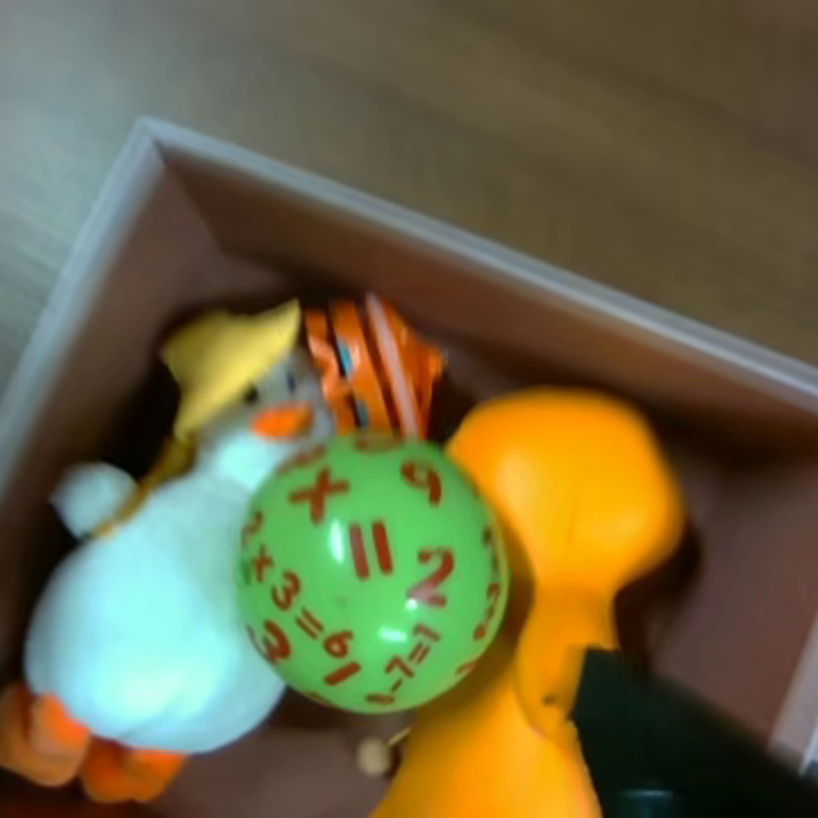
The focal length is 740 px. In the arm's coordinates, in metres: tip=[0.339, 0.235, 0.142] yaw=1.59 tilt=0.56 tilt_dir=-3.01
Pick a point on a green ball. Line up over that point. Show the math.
Green ball: pixel (371, 555)
Where the gripper would land: (326, 602)
Offset right in the image ≈ 0.010 m
Offset up in the image ≈ 0.011 m
Image right, in the arm's axes = (cos(yaw), sin(yaw)) = (cos(1.59), sin(1.59)) = (-0.019, 1.000)
Image up, in the arm's axes = (-sin(yaw), cos(yaw)) = (-1.000, -0.019)
Move = offset right · image right + offset up · image up = 0.010 · (-0.019, 1.000) + 0.011 · (-1.000, -0.019) = (-0.011, 0.010) m
Goal = tip + move = (0.339, 0.235) + (-0.011, 0.010) = (0.328, 0.245) m
Length of the move = √((-0.011)² + 0.010²) = 0.015 m
Lined up before the move (within 0.02 m)? 0.015 < 0.02, so yes
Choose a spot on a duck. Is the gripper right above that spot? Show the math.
Duck: pixel (553, 446)
Where the gripper would land: (326, 602)
Offset right in the image ≈ 0.060 m
Offset up in the image ≈ 0.037 m
Image right, in the arm's axes = (cos(yaw), sin(yaw)) = (cos(1.59), sin(1.59)) = (-0.019, 1.000)
Image up, in the arm's axes = (-sin(yaw), cos(yaw)) = (-1.000, -0.019)
Move = offset right · image right + offset up · image up = 0.060 · (-0.019, 1.000) + 0.037 · (-1.000, -0.019) = (-0.038, 0.059) m
Goal = tip + move = (0.339, 0.235) + (-0.038, 0.059) = (0.301, 0.294) m
Length of the move = √((-0.038)² + 0.059²) = 0.070 m
Lined up (within 0.02 m)? 0.070 ≥ 0.02, so no
